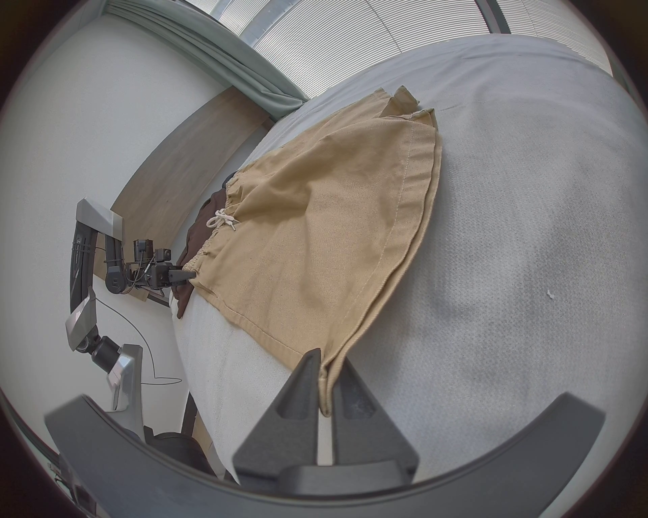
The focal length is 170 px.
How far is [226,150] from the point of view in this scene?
3.025ft

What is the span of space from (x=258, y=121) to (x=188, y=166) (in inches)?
24.82

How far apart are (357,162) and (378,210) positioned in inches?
2.38

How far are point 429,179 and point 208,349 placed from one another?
1.026 feet

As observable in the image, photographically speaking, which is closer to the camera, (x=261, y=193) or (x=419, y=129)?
(x=419, y=129)

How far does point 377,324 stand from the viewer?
0.307 feet

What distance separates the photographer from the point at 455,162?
104 millimetres

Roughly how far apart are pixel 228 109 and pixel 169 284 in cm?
125.3

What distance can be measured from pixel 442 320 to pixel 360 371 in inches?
2.04

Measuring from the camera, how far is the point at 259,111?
1.04 meters

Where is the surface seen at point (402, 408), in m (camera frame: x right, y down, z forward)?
(0.039, 0.073, 0.064)

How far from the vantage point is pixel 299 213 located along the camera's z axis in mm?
200

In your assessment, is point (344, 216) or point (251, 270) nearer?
point (344, 216)

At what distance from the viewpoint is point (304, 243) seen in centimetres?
16.0

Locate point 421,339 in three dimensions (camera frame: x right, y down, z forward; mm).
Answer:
(49, 40, 76)

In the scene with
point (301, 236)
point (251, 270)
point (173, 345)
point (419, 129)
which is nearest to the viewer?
point (419, 129)

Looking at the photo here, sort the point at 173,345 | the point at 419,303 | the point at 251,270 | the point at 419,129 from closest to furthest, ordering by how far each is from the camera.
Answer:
the point at 419,303, the point at 419,129, the point at 251,270, the point at 173,345

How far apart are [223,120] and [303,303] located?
137.1cm

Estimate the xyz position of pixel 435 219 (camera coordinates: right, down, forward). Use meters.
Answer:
(0.073, -0.025, 0.099)

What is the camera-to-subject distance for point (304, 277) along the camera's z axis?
0.14m

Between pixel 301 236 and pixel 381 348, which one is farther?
pixel 301 236

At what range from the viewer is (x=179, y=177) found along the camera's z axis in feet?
2.43

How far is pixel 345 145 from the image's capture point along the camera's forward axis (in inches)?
5.84
